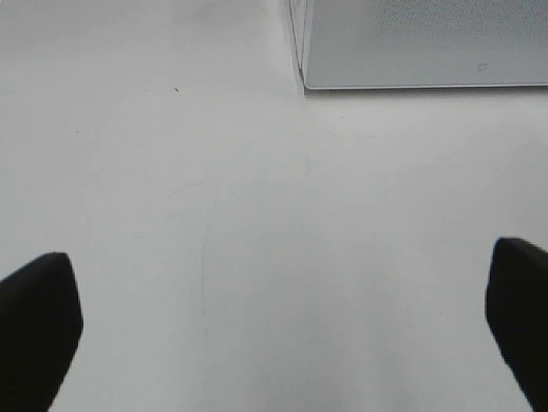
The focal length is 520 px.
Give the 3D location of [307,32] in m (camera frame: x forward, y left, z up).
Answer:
(0.485, -0.032, 0.164)

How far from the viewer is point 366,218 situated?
0.446 meters

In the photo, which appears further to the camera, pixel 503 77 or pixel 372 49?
pixel 503 77

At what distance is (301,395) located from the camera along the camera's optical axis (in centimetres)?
35.6

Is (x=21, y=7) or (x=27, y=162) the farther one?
(x=21, y=7)

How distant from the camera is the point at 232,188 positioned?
463 millimetres

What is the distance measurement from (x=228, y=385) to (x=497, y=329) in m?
0.269

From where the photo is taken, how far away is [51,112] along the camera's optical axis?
1.692 ft

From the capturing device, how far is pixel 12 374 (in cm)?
9.7

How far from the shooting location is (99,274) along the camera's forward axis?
16.10 inches

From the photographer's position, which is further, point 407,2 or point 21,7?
point 21,7

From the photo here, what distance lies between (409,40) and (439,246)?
197 millimetres

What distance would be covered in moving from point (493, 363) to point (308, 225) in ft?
0.561

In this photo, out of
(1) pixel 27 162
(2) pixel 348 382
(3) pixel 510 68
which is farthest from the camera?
(3) pixel 510 68

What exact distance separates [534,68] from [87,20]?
0.497 meters

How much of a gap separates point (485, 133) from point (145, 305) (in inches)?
14.07

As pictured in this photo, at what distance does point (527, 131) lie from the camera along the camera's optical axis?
0.515m

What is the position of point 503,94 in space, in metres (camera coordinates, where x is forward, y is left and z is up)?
(0.547, -0.243, 0.118)

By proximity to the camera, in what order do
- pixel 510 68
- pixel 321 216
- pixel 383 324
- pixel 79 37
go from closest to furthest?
1. pixel 383 324
2. pixel 321 216
3. pixel 510 68
4. pixel 79 37

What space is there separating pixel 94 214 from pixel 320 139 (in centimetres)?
21.6

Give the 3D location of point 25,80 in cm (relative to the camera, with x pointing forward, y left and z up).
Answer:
(54.3, 25.6, 13.0)

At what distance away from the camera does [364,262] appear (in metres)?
0.419

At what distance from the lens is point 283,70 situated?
0.565 meters
